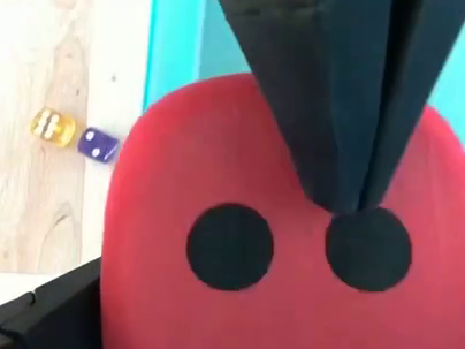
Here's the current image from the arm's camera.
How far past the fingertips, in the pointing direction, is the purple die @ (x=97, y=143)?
The purple die @ (x=97, y=143) is 8.0 cm ahead.
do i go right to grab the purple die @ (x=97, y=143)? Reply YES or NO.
NO.
